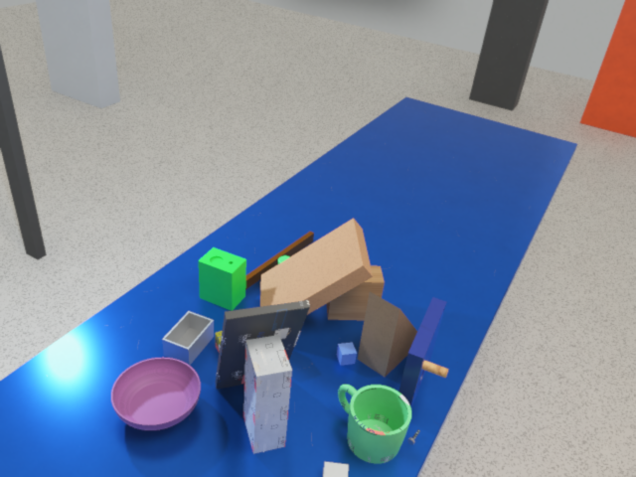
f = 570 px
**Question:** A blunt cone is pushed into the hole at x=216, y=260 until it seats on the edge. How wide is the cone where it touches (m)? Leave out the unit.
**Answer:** 0.022

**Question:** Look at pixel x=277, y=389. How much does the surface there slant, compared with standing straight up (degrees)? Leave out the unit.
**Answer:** 0

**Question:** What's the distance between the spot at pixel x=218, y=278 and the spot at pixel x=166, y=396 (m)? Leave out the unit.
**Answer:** 0.214

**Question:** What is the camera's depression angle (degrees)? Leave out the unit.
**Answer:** 34

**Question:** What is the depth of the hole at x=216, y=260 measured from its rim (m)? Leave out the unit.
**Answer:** 0.003

